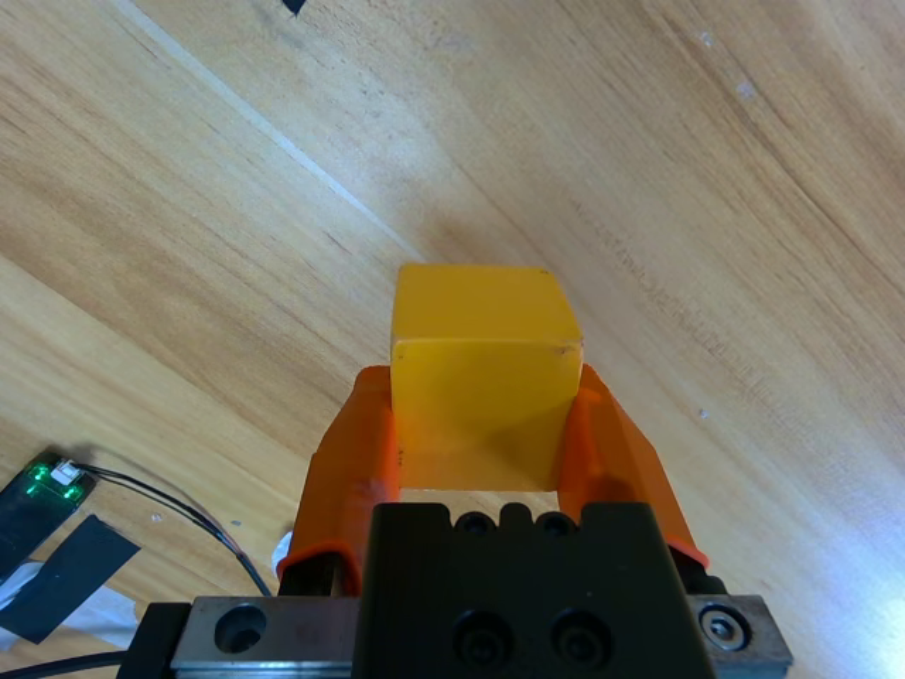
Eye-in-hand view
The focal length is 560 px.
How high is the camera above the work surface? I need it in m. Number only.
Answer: 0.174
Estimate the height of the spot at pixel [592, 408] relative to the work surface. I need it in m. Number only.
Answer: 0.073
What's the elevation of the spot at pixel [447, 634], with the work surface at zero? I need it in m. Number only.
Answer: 0.131
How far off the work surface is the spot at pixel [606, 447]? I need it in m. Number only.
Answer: 0.086
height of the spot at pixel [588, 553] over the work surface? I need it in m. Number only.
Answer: 0.120
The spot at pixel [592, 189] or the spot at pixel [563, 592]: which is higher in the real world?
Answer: spot at pixel [563, 592]
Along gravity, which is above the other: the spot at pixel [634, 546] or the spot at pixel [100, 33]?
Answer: spot at pixel [634, 546]
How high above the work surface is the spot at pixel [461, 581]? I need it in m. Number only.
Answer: 0.124
